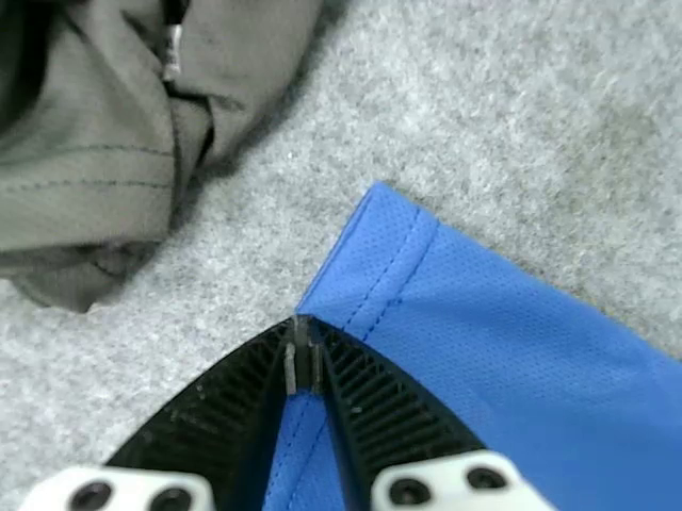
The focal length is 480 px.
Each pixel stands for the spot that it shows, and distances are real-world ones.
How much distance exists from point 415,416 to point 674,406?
0.274ft

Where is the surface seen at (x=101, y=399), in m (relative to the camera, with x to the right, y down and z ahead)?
(-0.059, 0.039, 0.126)

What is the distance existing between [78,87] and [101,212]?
25mm

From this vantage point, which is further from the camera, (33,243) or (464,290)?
(464,290)

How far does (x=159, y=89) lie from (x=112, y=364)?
7.1 centimetres

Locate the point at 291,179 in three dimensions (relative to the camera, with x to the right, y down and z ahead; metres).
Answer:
(-0.009, -0.018, 0.119)

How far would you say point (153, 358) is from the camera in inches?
4.90

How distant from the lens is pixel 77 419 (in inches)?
4.98

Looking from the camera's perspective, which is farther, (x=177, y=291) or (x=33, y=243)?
(x=177, y=291)

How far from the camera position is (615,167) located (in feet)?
0.397

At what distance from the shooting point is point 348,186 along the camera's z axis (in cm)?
12.0

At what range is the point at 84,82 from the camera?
0.294ft

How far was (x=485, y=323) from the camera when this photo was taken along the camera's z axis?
4.78 inches

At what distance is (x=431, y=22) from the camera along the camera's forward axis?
4.48 inches

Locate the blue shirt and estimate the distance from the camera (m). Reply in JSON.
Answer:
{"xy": [512, 362], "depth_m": 0.124}

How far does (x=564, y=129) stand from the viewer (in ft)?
0.390

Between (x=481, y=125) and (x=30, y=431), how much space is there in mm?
139

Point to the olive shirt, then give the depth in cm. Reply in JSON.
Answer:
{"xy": [97, 139], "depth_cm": 8.7}
